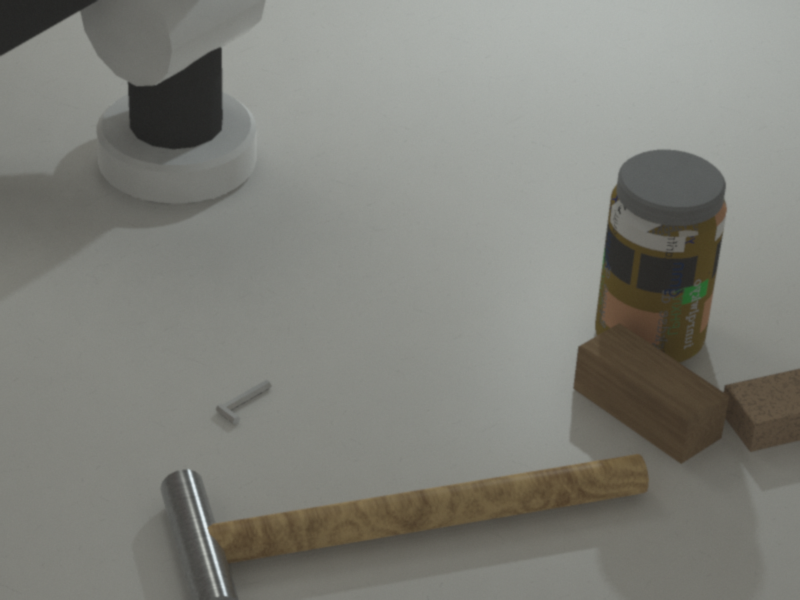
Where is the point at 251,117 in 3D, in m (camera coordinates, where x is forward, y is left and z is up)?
(1.597, 0.112, 0.137)

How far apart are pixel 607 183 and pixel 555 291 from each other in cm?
14.5

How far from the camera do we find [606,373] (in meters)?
1.38

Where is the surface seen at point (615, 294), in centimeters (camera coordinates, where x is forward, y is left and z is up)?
(140.9, -14.3, 0.4)

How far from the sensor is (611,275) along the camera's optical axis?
4.614ft

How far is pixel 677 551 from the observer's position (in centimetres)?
129.5

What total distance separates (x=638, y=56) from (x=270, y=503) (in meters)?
0.62

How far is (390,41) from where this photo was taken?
1757 mm

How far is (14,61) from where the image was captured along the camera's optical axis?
1.71m

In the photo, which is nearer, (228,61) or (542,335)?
(542,335)

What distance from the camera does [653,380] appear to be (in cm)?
136.3

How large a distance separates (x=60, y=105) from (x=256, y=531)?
0.53 meters

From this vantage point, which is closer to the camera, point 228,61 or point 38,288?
point 38,288

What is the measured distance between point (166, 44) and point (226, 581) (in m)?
0.42

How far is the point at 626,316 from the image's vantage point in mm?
1410

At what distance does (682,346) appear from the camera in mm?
1421

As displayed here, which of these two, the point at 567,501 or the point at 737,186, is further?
the point at 737,186
